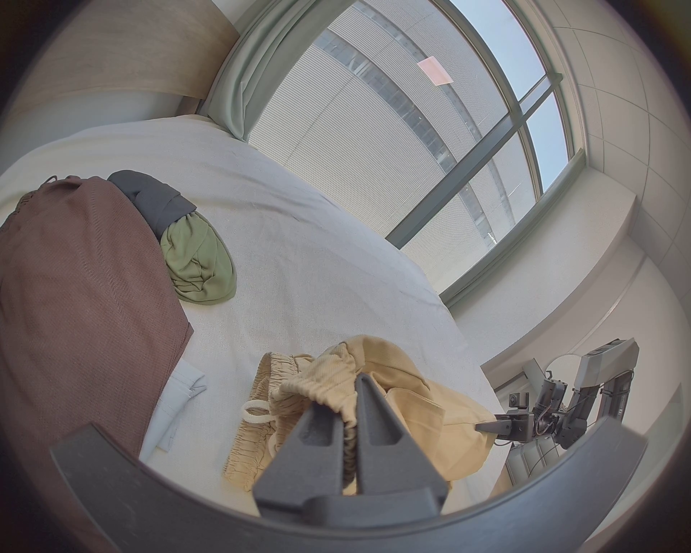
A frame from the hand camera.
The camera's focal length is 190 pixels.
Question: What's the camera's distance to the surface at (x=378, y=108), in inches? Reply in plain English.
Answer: Looking through the camera, the surface at (x=378, y=108) is about 34.9 inches away.

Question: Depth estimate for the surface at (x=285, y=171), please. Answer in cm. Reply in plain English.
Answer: Measured from the camera, the surface at (x=285, y=171) is 86.7 centimeters away.

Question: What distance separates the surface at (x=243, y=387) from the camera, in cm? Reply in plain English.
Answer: From the viewpoint of this photo, the surface at (x=243, y=387) is 16.7 centimeters away.

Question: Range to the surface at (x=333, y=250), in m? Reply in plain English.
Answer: The surface at (x=333, y=250) lies at roughly 0.574 meters from the camera.

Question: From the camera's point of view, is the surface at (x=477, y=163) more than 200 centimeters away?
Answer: Nope

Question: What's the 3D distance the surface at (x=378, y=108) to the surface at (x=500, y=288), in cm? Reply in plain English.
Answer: The surface at (x=378, y=108) and the surface at (x=500, y=288) sit about 193.0 centimeters from each other.

